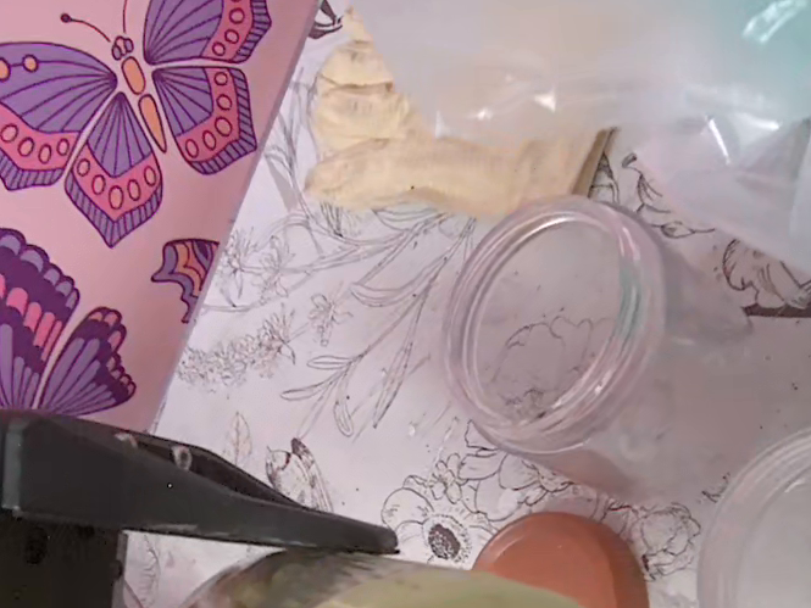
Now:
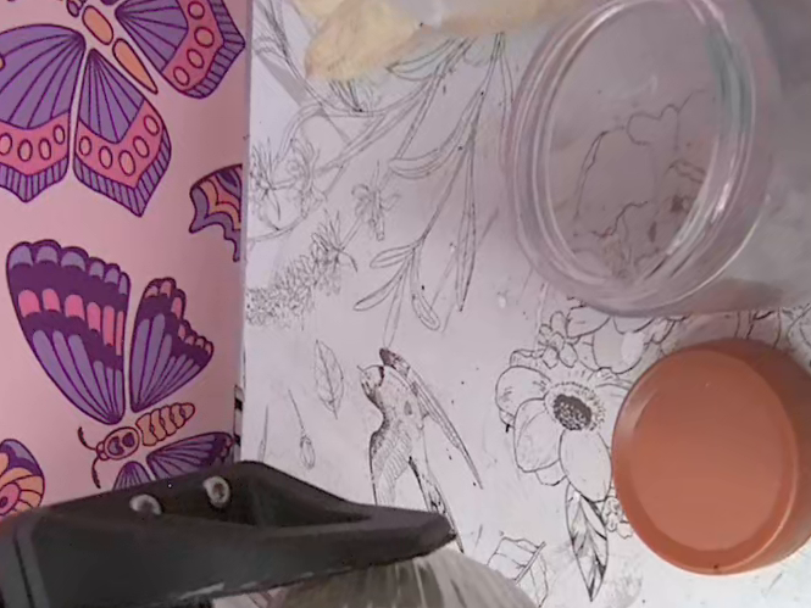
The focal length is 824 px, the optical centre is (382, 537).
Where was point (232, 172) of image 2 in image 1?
[208, 245]
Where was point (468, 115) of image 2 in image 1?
[429, 272]
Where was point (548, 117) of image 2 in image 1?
[492, 278]
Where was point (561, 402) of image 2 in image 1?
[436, 531]
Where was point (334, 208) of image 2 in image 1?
[291, 306]
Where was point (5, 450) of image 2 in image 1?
out of view
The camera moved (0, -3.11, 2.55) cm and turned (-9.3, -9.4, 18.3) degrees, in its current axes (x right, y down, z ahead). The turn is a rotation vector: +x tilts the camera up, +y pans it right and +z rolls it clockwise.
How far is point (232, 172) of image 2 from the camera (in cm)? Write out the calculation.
Same point in image 1: (208, 245)
Lens distortion: small, but non-square pixels can throw off triangulation
Depth ~ 66.7 cm
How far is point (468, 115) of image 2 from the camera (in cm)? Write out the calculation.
Same point in image 1: (429, 272)
Lens distortion: small, but non-square pixels can throw off triangulation
Depth ~ 40.5 cm
